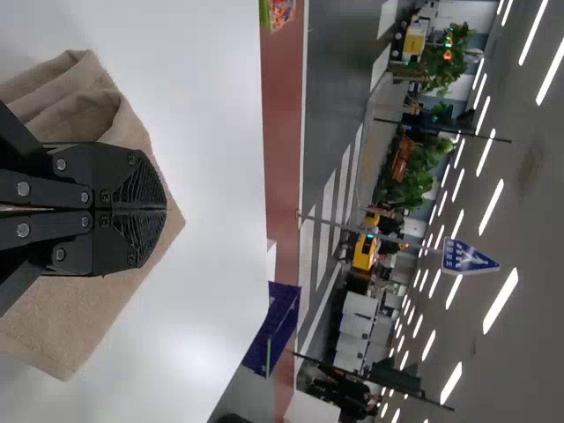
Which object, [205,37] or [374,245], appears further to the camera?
[374,245]

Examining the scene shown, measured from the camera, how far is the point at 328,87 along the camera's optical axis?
389.7 centimetres

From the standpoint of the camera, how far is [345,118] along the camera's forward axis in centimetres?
510.7

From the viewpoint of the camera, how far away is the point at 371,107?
665.9 cm

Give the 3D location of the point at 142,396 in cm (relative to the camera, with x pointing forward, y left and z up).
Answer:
(45.6, 18.5, -25.1)

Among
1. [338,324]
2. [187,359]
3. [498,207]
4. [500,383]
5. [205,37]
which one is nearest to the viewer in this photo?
[205,37]

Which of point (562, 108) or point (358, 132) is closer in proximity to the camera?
point (562, 108)

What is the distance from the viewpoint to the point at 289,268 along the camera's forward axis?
415.2 cm

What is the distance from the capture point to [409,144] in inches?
494.95

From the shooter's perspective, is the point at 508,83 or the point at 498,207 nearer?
the point at 498,207

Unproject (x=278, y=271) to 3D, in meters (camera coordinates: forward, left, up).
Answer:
(3.785, 0.027, -0.697)

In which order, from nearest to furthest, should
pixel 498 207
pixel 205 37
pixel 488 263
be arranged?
pixel 205 37 < pixel 488 263 < pixel 498 207

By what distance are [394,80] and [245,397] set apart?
7748mm

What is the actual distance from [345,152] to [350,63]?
4.952 ft

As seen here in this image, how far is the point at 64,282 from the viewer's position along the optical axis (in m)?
0.269

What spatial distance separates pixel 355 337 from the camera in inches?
347.92

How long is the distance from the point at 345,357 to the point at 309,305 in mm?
4113

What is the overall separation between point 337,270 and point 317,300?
156.7cm

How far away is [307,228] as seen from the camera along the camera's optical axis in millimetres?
4592

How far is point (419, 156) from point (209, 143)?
1351.1 cm

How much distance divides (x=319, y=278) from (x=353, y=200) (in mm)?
2198

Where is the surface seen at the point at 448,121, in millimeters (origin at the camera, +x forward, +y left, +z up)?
(6326, -3066, 1601)

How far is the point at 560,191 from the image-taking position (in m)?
4.008
